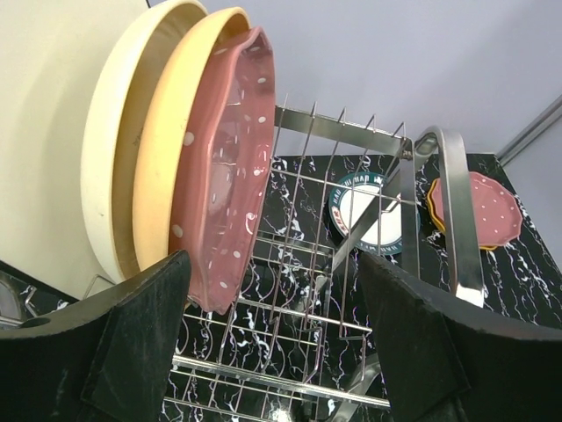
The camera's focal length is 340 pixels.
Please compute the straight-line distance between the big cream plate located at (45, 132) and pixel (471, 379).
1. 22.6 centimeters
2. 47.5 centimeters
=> 1
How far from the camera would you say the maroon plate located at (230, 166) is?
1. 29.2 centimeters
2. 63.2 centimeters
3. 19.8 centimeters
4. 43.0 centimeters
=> 1
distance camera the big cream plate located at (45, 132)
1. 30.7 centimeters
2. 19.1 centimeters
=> 2
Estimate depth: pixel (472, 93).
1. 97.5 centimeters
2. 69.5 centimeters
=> 2
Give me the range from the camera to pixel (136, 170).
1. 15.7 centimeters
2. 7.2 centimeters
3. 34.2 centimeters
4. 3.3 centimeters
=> 1
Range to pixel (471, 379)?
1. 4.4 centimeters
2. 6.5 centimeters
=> 2
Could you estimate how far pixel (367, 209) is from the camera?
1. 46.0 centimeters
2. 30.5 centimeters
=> 1
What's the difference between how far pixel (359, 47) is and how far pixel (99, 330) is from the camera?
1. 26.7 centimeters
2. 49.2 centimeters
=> 2
